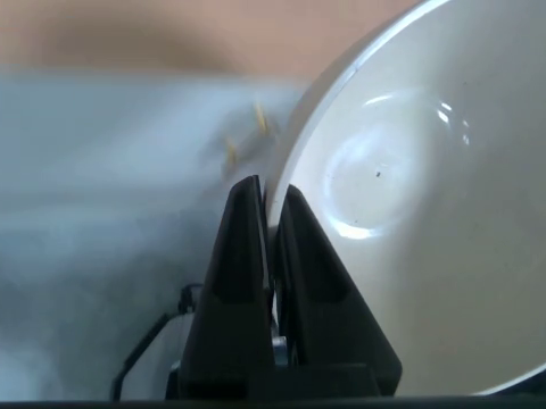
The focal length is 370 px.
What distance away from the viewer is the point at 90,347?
813mm

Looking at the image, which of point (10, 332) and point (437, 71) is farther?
point (10, 332)

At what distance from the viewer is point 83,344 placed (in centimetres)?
80.7

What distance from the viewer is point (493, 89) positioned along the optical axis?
12.0 centimetres

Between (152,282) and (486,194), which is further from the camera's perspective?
(152,282)

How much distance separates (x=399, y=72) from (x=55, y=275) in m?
0.91

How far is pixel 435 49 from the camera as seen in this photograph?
0.10 m

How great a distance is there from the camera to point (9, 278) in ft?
2.50

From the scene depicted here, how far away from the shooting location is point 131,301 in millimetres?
871

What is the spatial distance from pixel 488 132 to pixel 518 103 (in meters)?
0.01

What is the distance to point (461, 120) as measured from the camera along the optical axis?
0.417ft

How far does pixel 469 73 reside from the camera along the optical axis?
0.12 meters

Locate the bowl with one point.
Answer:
(421, 217)

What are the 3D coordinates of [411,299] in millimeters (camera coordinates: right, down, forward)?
(50, 35, 140)

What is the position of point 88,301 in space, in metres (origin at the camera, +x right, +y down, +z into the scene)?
(-0.434, 0.229, 0.827)

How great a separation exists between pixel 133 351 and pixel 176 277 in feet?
0.66

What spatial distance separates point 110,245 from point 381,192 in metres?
0.86
